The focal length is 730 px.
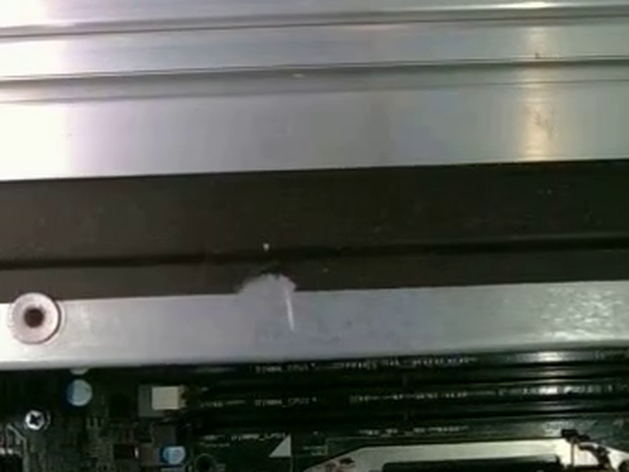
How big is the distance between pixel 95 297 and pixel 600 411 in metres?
0.190

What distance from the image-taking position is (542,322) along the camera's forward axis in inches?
2.86

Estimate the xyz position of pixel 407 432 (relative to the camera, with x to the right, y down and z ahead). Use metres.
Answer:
(0.028, 0.058, 0.218)

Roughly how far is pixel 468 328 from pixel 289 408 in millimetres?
152

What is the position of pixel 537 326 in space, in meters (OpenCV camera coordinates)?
(0.022, 0.009, 0.073)

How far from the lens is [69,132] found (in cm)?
24.5

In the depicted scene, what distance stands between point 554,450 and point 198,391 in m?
0.107

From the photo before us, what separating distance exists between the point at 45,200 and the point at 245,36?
190 mm

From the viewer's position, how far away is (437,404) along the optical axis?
21.9 cm

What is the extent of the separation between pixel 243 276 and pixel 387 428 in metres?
0.159

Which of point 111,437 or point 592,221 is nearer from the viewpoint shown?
point 592,221

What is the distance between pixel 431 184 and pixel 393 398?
0.515 feet

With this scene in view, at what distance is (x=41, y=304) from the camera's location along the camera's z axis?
0.070 m

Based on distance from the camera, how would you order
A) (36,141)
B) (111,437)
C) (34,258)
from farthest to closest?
(36,141) → (111,437) → (34,258)

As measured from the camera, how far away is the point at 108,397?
8.45 inches

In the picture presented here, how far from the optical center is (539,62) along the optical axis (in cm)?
25.3

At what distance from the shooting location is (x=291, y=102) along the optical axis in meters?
0.249

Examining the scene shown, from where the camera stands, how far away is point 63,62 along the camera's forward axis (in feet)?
0.805

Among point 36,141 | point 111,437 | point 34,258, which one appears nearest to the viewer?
point 34,258

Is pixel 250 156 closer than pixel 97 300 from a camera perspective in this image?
No

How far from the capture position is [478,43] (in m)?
0.253

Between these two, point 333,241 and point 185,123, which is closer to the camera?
point 333,241

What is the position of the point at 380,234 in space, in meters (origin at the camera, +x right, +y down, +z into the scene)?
(0.006, 0.000, 0.071)
